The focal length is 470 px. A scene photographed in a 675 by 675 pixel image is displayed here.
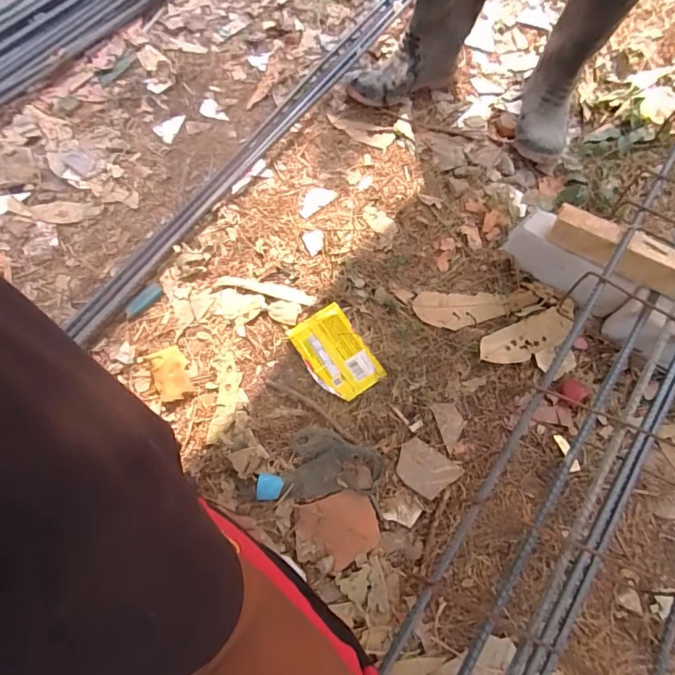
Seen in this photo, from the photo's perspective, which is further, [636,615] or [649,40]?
[649,40]

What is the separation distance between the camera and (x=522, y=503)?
64.9cm

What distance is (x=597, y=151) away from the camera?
91.2 centimetres

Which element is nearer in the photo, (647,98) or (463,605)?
(463,605)

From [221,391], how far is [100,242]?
1.096ft

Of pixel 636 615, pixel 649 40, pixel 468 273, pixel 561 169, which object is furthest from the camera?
pixel 649 40

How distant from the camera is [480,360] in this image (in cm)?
72.5

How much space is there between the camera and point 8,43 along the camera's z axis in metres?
0.864

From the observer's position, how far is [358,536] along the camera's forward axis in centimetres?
60.5

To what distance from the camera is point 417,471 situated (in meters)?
0.669

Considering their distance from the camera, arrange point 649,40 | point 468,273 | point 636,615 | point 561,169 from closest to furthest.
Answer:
point 636,615, point 468,273, point 561,169, point 649,40

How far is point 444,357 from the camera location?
72.8cm

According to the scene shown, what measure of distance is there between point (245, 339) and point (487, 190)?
524 mm

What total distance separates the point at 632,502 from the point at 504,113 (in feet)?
2.459

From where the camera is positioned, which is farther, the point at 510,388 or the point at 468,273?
the point at 468,273

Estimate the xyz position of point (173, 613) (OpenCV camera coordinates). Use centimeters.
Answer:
(-7.4, 12.5, 21.1)

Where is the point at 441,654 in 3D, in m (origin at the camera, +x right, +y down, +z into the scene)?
(0.130, 0.395, 0.583)

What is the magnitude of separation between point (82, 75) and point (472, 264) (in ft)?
2.592

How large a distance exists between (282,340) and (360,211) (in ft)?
0.916

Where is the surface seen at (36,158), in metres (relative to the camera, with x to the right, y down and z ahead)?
(-0.517, -0.308, 0.803)

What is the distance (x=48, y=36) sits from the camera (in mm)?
870

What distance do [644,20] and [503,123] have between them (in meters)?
0.501

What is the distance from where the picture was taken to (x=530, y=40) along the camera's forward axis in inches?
41.22
